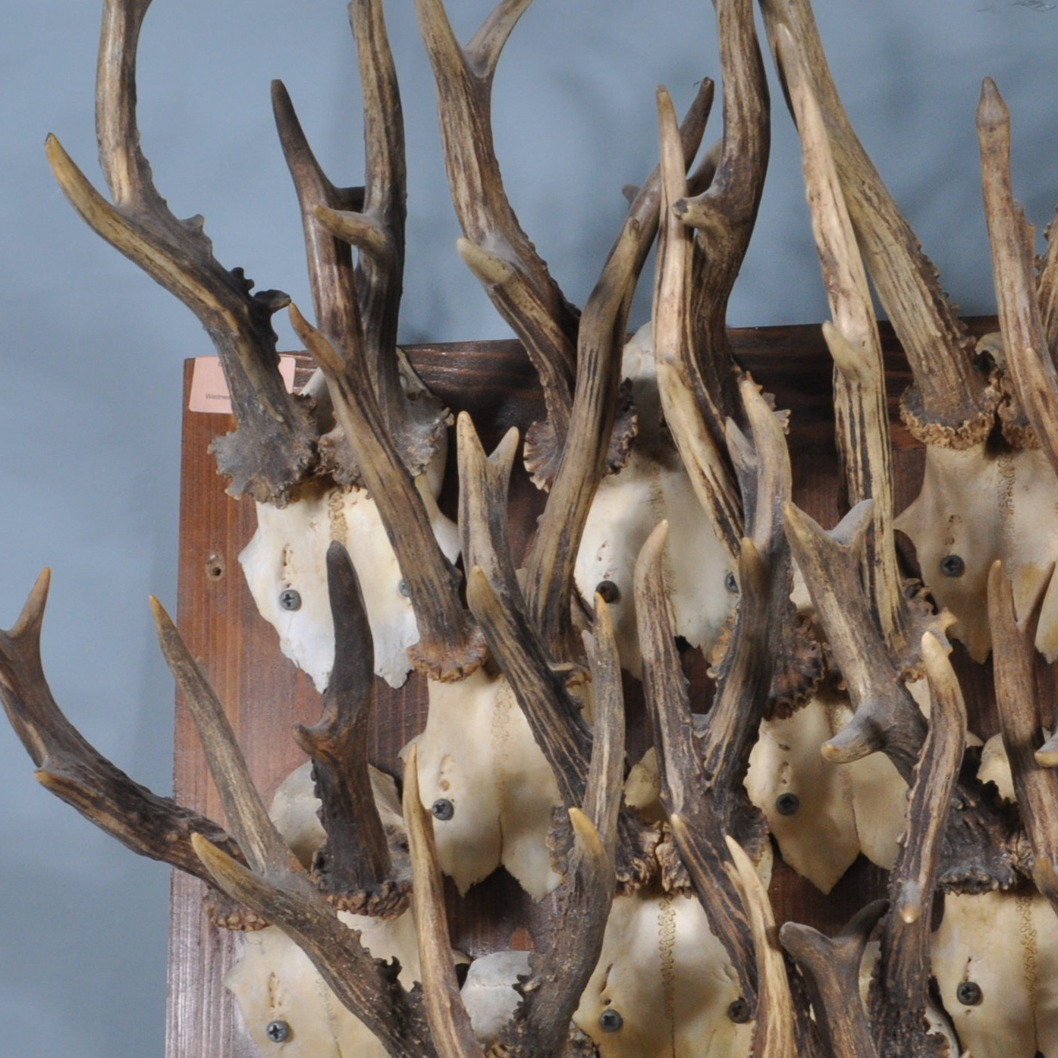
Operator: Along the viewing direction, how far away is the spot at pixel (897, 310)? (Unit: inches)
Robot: 42.2 inches
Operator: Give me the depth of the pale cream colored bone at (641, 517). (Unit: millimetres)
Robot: 1125 millimetres
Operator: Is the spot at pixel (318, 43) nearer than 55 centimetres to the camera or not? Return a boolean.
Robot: False
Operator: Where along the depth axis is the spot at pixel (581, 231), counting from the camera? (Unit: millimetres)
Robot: 1208 millimetres
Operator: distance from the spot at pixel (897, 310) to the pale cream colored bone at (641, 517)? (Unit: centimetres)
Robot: 13.1 centimetres
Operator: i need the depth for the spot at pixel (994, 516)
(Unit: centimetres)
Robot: 111.0 centimetres
